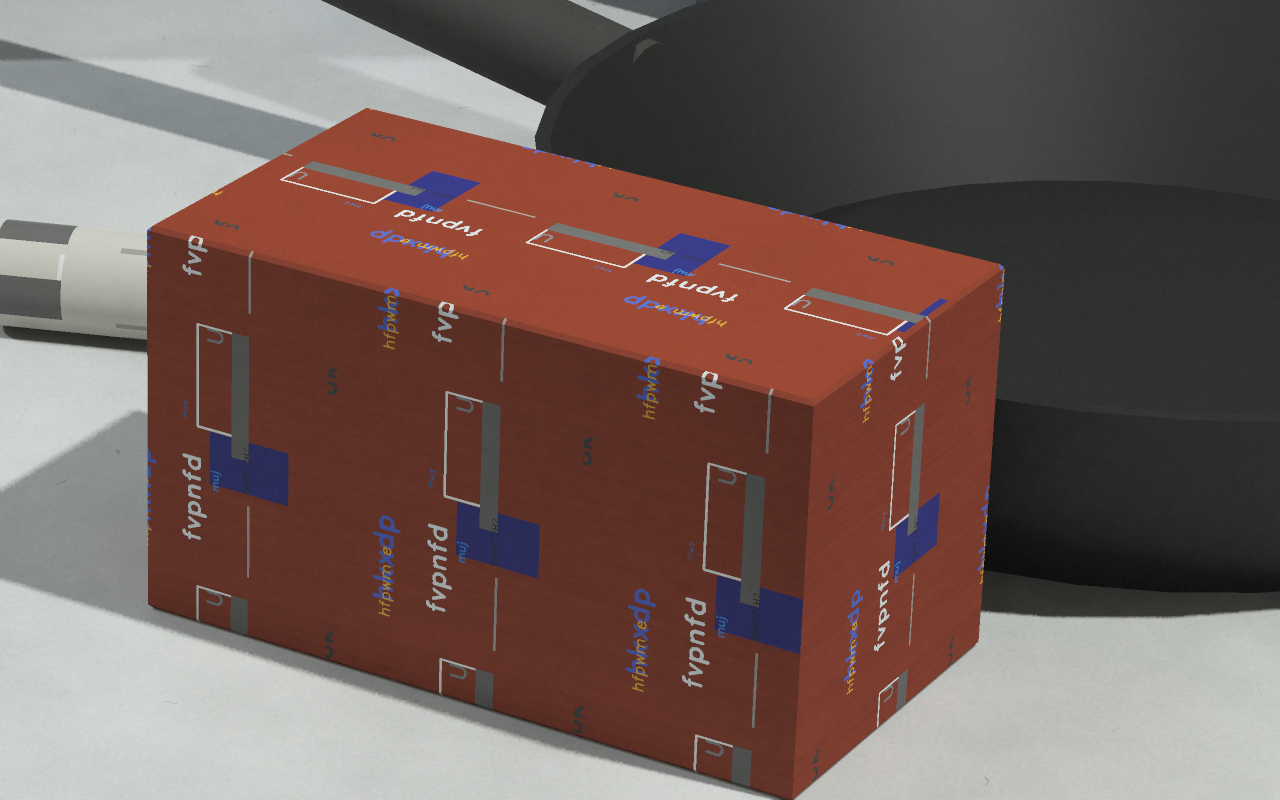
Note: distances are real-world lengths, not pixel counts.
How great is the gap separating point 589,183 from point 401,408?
64mm

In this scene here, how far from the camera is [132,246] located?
1.024 metres

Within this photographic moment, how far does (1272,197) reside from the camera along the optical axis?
111.2 centimetres

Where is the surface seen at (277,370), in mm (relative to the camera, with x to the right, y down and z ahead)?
(-62, -5, 893)

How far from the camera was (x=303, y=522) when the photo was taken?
0.902 metres

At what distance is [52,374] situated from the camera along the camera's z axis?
101.7 cm

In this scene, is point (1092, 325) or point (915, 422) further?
point (1092, 325)

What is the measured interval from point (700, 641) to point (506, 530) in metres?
0.039

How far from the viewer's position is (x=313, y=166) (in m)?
0.924

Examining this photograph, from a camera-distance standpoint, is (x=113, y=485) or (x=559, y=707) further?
(x=113, y=485)

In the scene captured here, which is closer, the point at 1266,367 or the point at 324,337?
the point at 324,337

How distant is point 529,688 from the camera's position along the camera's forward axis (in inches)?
35.02

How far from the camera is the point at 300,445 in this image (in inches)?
35.29

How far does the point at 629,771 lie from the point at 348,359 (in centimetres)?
8.4

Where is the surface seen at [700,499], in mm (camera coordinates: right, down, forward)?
(10, 16, 858)

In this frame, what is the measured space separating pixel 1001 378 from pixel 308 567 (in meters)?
0.176

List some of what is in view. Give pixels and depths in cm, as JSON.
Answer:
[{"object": "box", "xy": [572, 443], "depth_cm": 86.7}]

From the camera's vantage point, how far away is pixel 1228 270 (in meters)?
1.075
